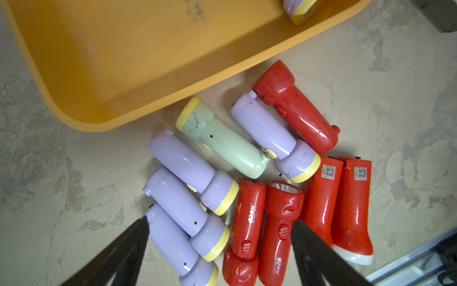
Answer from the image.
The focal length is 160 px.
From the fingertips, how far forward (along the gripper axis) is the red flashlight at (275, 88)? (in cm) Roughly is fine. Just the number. 13
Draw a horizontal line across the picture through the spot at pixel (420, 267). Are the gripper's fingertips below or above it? above
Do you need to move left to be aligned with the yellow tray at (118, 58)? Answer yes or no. yes
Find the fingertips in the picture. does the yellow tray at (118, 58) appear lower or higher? higher
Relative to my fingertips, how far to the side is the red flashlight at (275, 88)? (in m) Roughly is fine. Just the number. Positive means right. +0.06
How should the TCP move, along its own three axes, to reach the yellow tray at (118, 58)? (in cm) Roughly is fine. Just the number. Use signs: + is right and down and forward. -14, -8, +18
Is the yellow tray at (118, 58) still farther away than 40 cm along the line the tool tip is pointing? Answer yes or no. no
